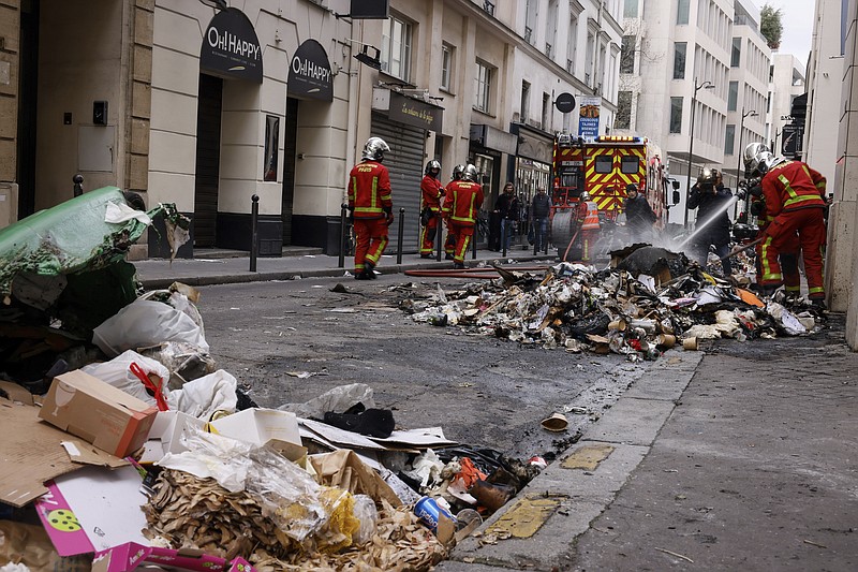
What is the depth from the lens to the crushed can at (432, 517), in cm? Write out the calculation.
Opposite edges: (425, 496), (454, 524)
True size parallel to the image plane ≈ 14.3 cm
Apparent size = √((454 - 425)² + (524 - 496)²) = 40 px
Focal length ≈ 980 px
Distance from the camera = focal length × true size / apparent size = 980 × 14.3 / 40 = 350.4 cm
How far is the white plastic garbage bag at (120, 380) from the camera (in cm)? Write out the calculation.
Opposite edges: (84, 366), (166, 406)
True size parallel to the image plane ≈ 37.4 cm
Apparent size = √((166 - 84)² + (406 - 366)²) = 91 px
Distance from the camera = focal length × true size / apparent size = 980 × 37.4 / 91 = 402.8 cm
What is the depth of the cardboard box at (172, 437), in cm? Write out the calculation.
Opposite edges: (173, 410), (151, 463)
True size parallel to the image plane ≈ 20.3 cm
Apparent size = √((173 - 151)² + (463 - 410)²) = 57 px
Distance from the camera = focal length × true size / apparent size = 980 × 20.3 / 57 = 349.0 cm
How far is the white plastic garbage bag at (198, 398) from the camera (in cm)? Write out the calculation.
Opposite edges: (170, 409), (237, 381)
True size parallel to the image plane ≈ 30.0 cm
Apparent size = √((237 - 170)² + (409 - 381)²) = 73 px
Distance from the camera = focal length × true size / apparent size = 980 × 30.0 / 73 = 402.7 cm
